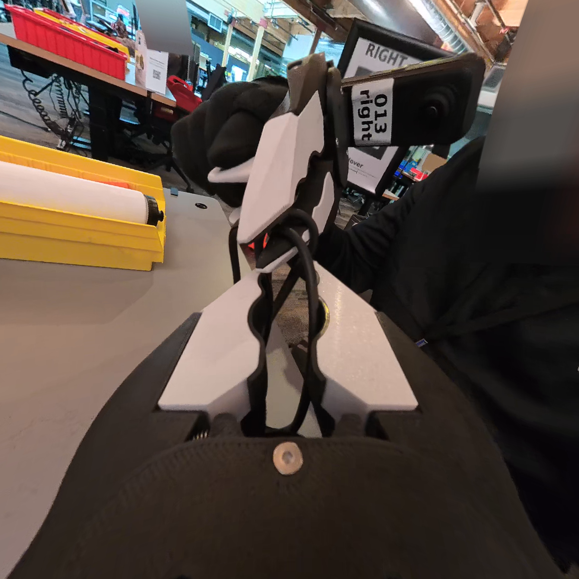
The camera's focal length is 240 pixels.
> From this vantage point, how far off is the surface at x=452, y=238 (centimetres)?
33.7 cm.
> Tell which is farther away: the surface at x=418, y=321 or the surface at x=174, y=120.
The surface at x=174, y=120.
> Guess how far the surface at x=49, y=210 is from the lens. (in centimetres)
32.1 cm.
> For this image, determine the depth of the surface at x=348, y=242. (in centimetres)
44.4 cm.
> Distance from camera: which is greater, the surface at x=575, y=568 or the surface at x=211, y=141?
The surface at x=575, y=568.
